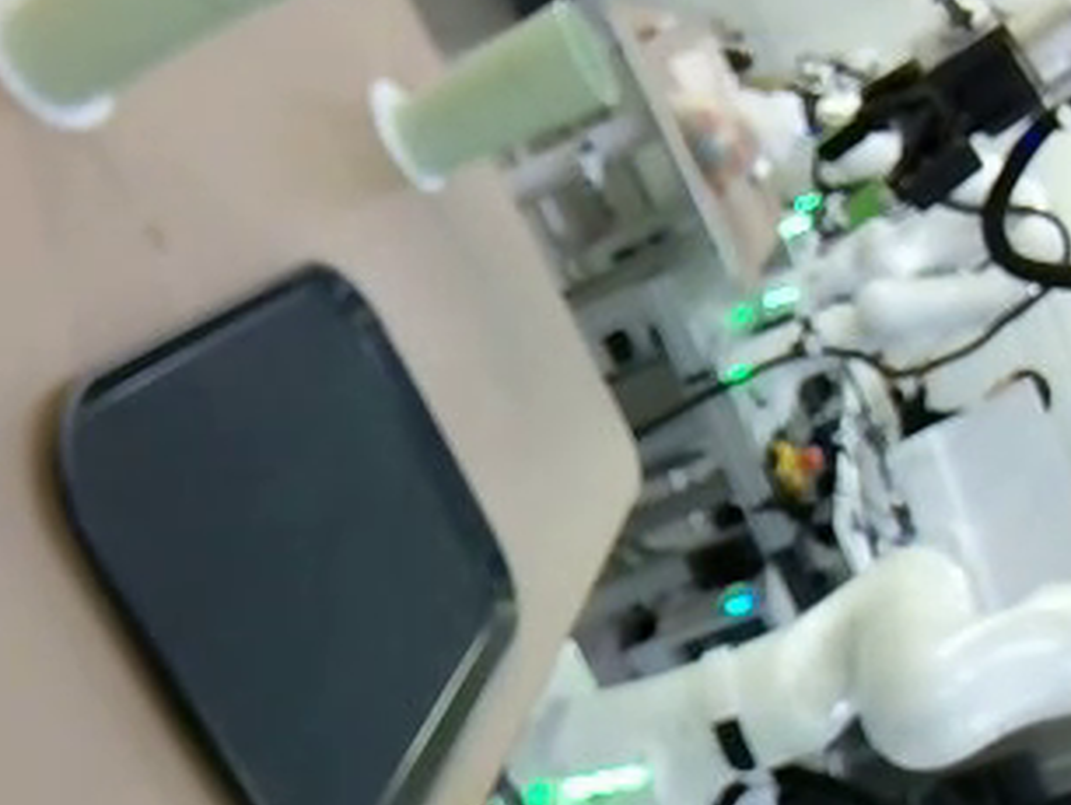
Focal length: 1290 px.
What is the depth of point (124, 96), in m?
0.63
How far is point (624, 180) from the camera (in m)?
2.65
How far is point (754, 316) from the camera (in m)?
2.70
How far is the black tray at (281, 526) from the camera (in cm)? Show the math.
True span ≈ 25.9 cm
Edges: (178, 335), (422, 792)
Span in the image = √((422 - 178)² + (792 - 335)²) = 518 px
Depth = focal length · true span / span in the image = 1290 · 25.9 / 518 = 64.5 cm
